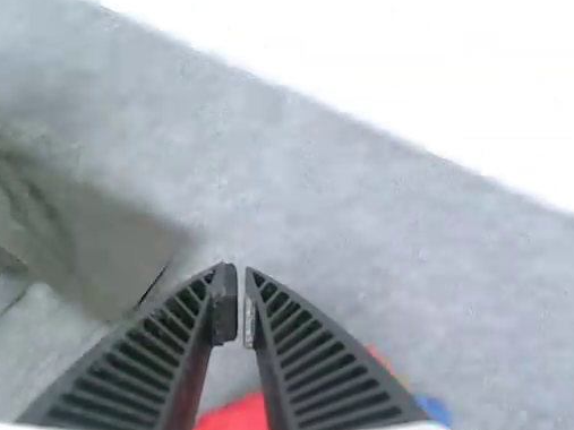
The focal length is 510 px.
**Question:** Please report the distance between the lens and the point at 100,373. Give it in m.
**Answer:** Looks like 0.089 m.

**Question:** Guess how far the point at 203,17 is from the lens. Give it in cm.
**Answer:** About 46.4 cm from the camera.

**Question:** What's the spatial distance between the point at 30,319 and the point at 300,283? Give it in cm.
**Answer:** Estimated: 19.4 cm.

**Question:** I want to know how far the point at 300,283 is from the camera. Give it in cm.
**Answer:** The point at 300,283 sits about 41.0 cm away.

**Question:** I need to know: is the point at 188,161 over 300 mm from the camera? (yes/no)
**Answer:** Yes

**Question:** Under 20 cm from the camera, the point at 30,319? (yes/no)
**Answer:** No

